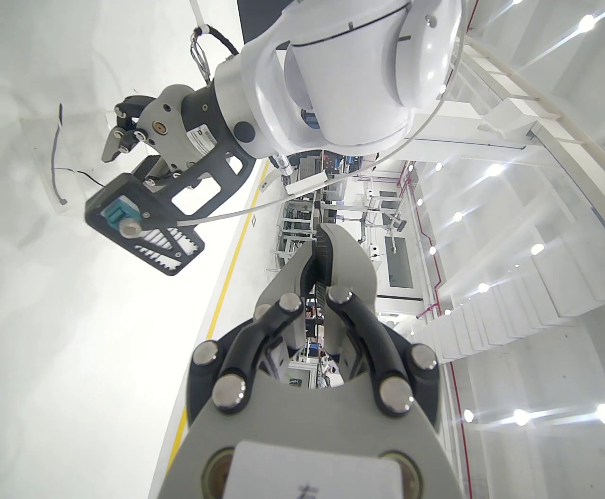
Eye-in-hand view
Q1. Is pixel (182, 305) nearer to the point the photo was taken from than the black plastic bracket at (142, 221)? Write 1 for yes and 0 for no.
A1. 0

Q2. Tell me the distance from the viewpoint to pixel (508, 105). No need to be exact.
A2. Approximately 3.4 m

